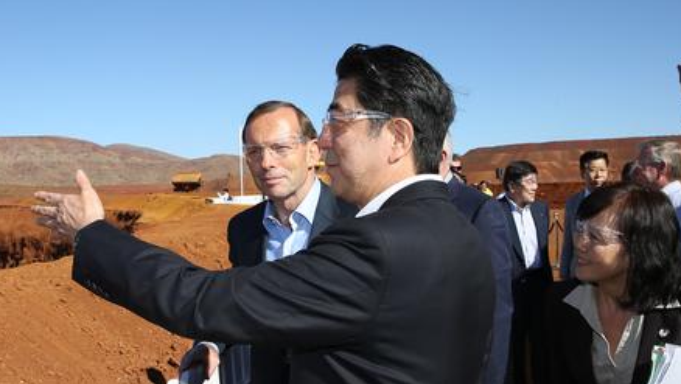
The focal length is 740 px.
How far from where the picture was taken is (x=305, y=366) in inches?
56.8

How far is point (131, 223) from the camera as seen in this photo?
18.2m

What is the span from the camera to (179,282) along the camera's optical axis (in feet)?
4.33

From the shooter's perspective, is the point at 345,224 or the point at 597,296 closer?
the point at 345,224

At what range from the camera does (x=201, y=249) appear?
9.34 metres

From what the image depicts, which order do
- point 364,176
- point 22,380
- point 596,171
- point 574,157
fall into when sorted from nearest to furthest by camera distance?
point 364,176 → point 22,380 → point 596,171 → point 574,157

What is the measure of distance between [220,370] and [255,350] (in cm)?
22

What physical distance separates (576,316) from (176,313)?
6.01 feet

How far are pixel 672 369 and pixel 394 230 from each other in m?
1.32

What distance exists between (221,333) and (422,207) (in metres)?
0.45

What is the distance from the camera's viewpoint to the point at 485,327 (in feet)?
5.03

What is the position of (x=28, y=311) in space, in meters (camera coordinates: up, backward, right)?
(-0.98, -5.82, -2.55)

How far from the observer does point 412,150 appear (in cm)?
160

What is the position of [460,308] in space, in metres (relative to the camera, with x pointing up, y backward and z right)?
(-0.22, -1.41, 0.23)

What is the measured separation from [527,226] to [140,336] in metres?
3.49

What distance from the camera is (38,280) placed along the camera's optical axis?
21.3ft

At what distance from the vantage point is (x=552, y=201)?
109 ft

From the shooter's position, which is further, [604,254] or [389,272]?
[604,254]

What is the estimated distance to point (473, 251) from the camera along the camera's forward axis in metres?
1.45

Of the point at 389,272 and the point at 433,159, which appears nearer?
the point at 389,272

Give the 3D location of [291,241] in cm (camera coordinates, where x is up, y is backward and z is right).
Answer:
(-21, -313, -21)

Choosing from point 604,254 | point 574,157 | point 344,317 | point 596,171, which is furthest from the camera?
point 574,157

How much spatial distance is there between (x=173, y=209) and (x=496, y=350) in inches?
671
